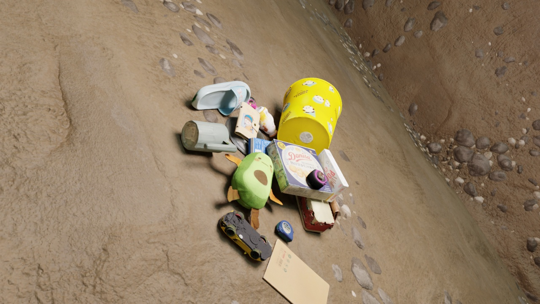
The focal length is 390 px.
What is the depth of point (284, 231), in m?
1.087
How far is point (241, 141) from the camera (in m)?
1.255
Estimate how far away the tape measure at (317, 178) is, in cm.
115.0
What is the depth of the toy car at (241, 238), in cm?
96.1
